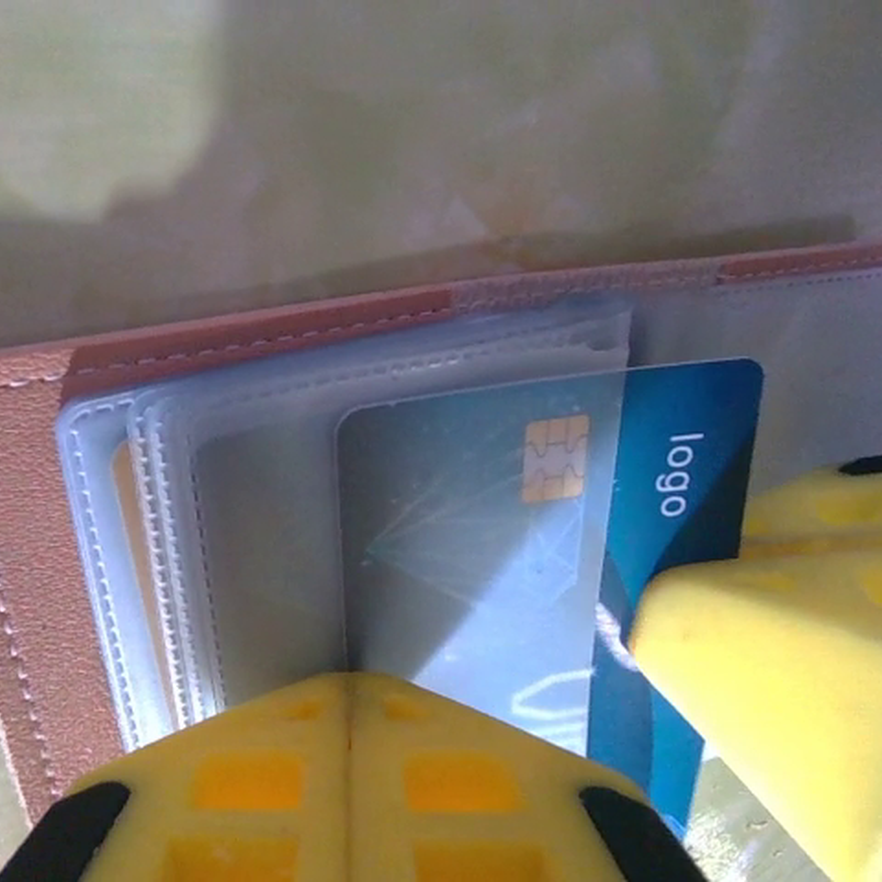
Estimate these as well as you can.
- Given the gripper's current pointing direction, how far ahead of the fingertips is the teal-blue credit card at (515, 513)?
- ~0.7 cm
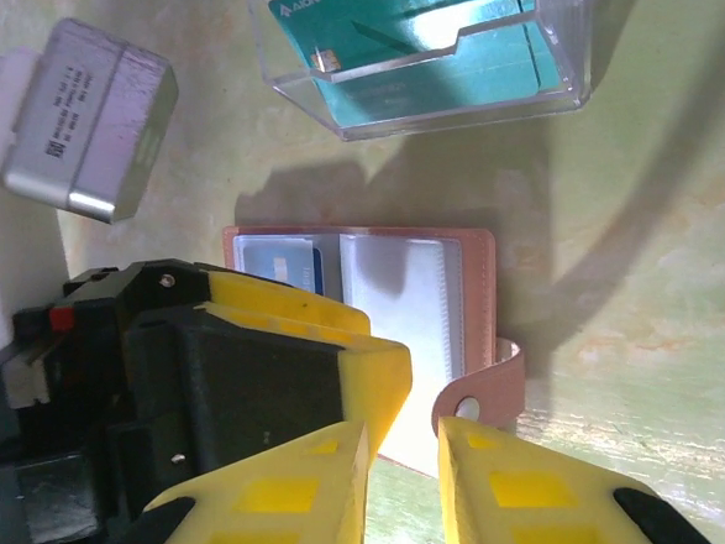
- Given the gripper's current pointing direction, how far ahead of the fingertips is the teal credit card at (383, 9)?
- ~10.4 cm
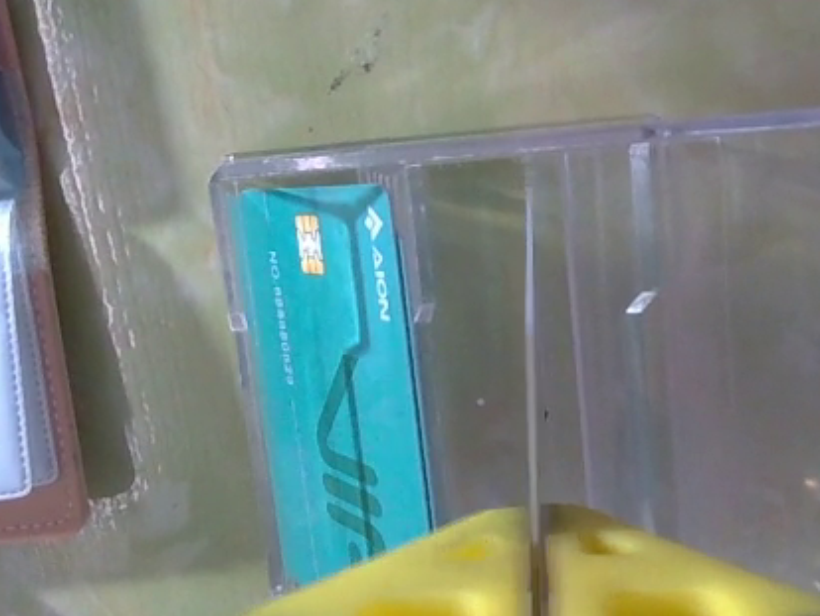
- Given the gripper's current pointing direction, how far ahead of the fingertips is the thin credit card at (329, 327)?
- ~5.0 cm
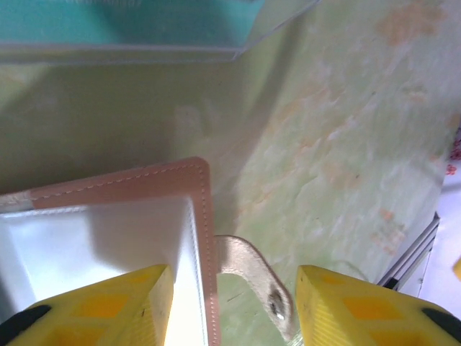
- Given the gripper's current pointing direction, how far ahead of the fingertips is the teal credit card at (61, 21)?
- ~1.6 cm
